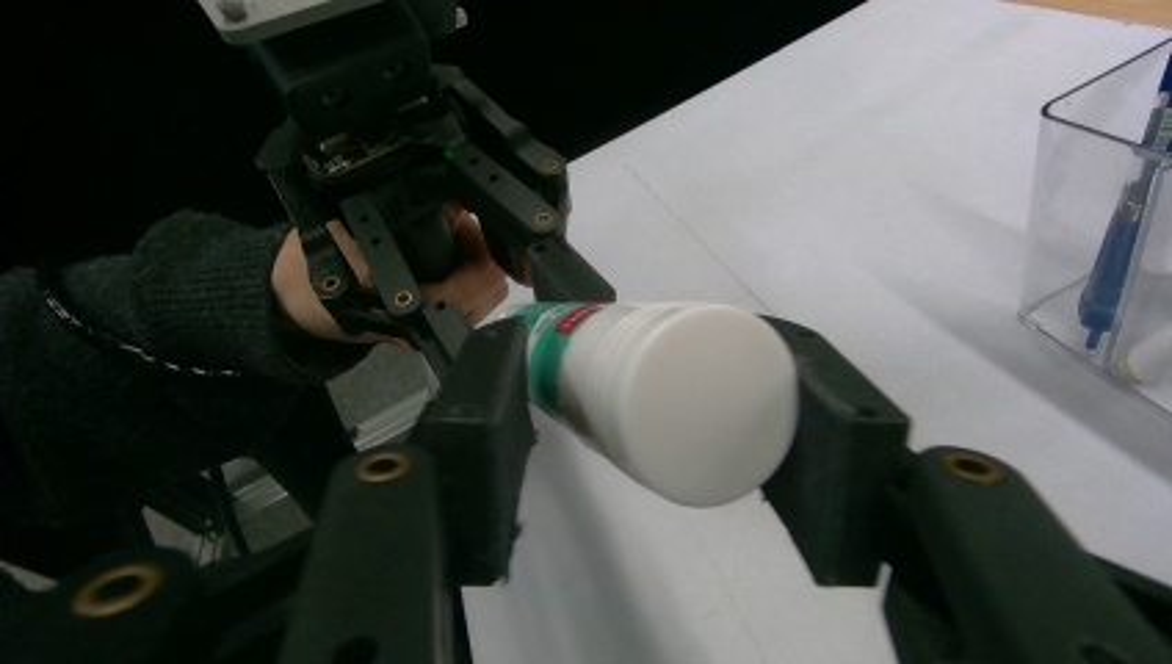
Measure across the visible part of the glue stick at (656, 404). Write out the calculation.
Physical size ≈ 2.4 cm
Edges: (656, 305), (656, 491)
Size in the image = 491 − 305 = 186 px
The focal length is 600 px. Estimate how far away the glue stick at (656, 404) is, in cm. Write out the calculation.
Depth = focal length × physical size / size in the image = 600 × 2.4 / 186 = 7.7 cm
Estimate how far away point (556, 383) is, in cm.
10.4
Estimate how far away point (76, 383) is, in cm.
25.2
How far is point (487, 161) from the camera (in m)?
0.195
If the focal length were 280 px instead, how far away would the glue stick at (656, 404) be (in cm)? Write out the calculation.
Depth = focal length × physical size / size in the image = 280 × 2.4 / 186 = 3.6 cm
